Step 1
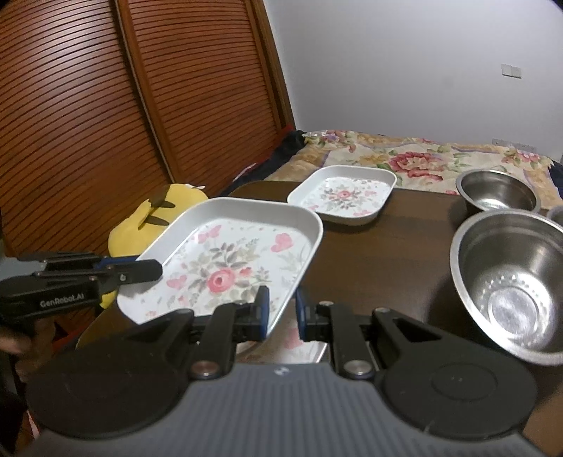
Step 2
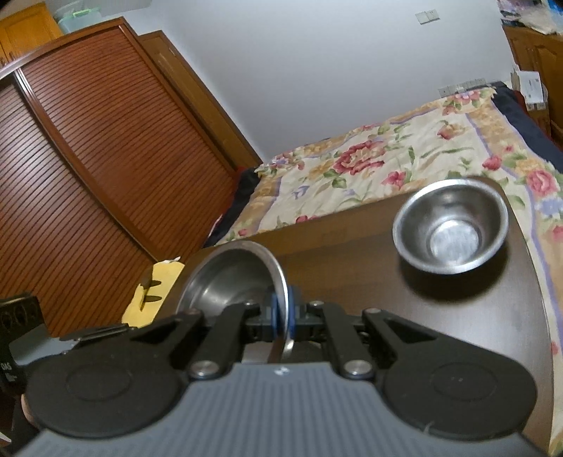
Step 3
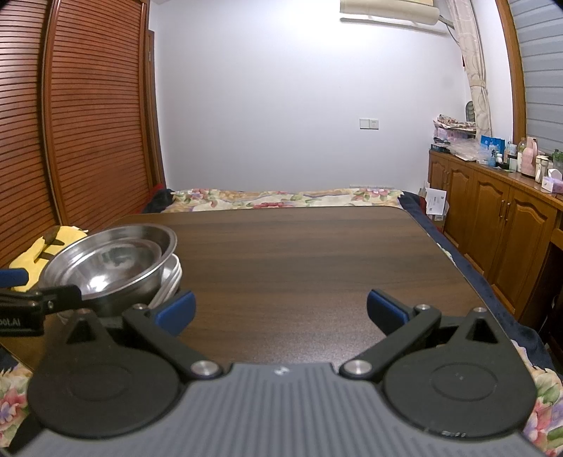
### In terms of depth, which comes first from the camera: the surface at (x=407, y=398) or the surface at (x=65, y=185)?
surface at (x=407, y=398)

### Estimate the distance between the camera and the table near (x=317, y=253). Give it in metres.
0.381

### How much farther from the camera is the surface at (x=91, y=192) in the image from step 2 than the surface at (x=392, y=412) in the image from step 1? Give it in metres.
0.820

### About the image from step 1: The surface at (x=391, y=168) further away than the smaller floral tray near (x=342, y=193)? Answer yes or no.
yes

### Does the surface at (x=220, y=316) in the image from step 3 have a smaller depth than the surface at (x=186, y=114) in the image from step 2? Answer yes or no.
yes

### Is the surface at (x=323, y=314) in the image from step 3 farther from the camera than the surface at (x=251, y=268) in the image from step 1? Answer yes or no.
yes

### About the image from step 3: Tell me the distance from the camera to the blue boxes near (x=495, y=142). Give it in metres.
1.343

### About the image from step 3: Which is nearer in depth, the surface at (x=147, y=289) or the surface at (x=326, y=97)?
surface at (x=147, y=289)

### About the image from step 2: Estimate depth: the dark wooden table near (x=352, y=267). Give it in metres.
0.327

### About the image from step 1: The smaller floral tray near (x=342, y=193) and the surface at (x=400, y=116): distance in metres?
1.842

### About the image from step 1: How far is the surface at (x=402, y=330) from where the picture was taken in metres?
0.080

